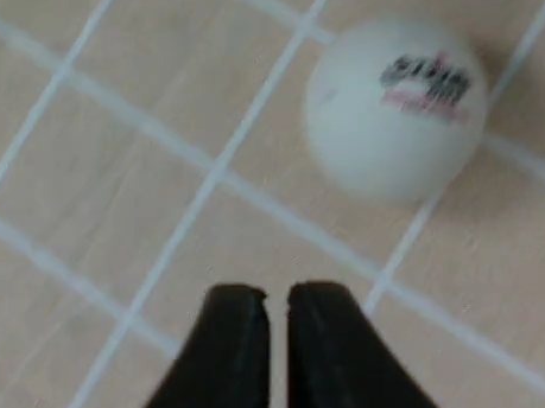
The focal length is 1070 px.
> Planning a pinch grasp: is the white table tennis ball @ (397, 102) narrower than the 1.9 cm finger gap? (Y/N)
N
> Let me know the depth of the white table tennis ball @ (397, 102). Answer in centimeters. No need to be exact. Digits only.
22
